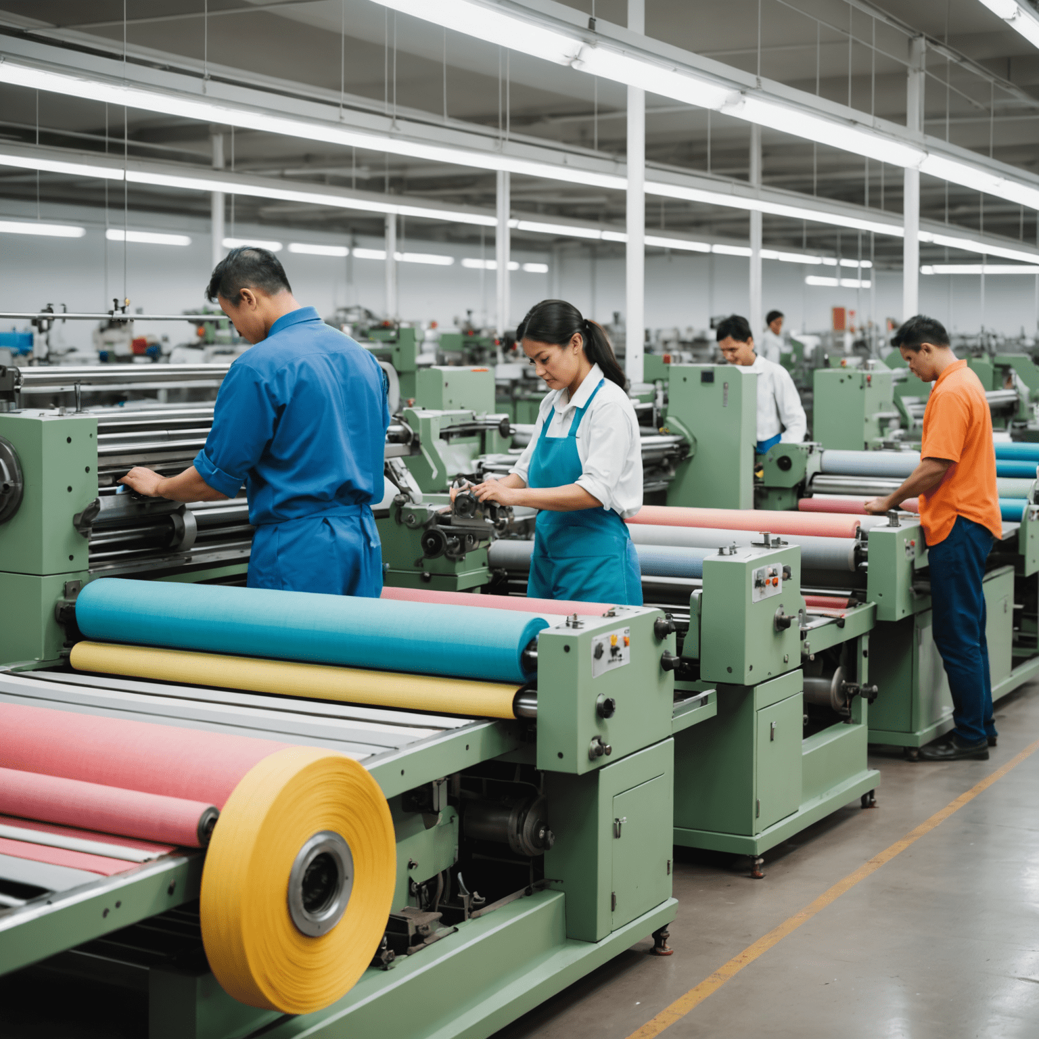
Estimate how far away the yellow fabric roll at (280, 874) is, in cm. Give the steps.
Opposite edges: (297, 746), (297, 1013)
Real size ≈ 39.3 cm
Size in the image = 1013 − 746 = 267 px
Focal length ≈ 1270 px
Depth = focal length × real size ÷ size in the image = 1270 × 39.3 ÷ 267 = 186.9 cm
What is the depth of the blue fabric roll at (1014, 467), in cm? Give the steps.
Opposite edges: (995, 465), (1038, 466)
Real size ≈ 20.8 cm
Size in the image = √((1038 − 995)² + (466 − 465)²) = 43 px
Depth = focal length × real size ÷ size in the image = 1270 × 20.8 ÷ 43 = 614.3 cm
